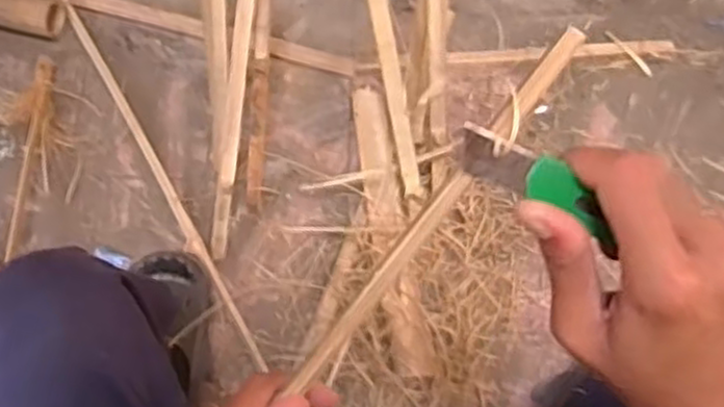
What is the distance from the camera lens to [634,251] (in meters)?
0.311

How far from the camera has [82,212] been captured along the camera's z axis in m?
1.059

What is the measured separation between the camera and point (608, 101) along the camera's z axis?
113.6cm

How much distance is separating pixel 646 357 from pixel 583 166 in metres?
0.082

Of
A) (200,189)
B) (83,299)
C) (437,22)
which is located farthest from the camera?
(200,189)

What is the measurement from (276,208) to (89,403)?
0.602 metres

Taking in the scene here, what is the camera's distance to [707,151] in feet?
3.652

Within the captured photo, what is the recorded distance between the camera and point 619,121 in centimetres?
113.5

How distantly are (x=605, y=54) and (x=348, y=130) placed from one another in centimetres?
39.6

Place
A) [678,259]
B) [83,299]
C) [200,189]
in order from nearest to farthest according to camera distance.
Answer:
[678,259], [83,299], [200,189]

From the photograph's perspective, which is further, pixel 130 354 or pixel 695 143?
pixel 695 143

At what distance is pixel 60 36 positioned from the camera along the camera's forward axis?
3.717ft

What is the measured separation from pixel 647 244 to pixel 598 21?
97.3 cm

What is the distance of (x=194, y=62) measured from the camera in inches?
44.82

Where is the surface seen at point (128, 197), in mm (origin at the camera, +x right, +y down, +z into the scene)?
(-326, -9, 1070)

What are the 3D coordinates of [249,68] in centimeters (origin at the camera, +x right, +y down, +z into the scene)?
(-14.2, -16.9, 96.8)

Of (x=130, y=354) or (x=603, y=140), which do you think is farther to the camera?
(x=603, y=140)

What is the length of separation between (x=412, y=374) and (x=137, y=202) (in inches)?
17.37

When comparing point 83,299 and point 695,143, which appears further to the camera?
point 695,143

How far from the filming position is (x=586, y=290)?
0.334 meters

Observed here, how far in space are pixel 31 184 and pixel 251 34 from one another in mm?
394

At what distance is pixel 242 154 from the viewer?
40.49 inches

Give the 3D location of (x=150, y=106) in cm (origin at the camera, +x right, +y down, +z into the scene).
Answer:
(-30.8, -14.1, 111.7)
